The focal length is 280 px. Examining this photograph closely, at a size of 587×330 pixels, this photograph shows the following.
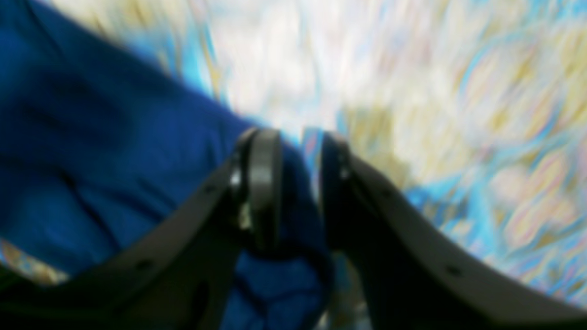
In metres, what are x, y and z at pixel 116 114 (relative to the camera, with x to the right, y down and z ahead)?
(-0.122, -0.035, 0.194)

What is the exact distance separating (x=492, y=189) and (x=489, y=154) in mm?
28

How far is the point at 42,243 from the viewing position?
19.2 centimetres

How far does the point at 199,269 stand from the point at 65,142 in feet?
0.607

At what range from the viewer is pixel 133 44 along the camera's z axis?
0.196m

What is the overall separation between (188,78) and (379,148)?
14.8 centimetres

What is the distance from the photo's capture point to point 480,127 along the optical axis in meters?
0.220

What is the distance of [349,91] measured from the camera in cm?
20.9

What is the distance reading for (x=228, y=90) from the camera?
0.665 ft

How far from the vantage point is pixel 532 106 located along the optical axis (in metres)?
0.222

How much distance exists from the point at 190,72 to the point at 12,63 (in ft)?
0.375

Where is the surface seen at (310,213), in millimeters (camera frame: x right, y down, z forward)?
(12, 36, 206)

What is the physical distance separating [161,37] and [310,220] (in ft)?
0.550

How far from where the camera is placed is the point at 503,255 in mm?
227

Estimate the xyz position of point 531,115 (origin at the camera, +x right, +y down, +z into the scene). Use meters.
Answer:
(0.191, -0.039, 0.223)

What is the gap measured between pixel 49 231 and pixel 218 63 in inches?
6.41

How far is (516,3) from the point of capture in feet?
0.715

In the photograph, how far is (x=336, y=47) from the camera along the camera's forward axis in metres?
0.207
